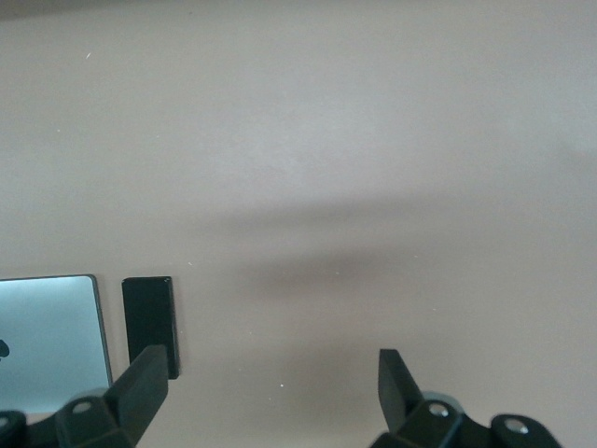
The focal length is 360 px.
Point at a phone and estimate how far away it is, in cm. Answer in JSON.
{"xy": [147, 296], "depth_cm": 52.8}
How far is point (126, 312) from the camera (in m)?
0.532
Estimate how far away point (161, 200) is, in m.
0.515
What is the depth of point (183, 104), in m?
0.496
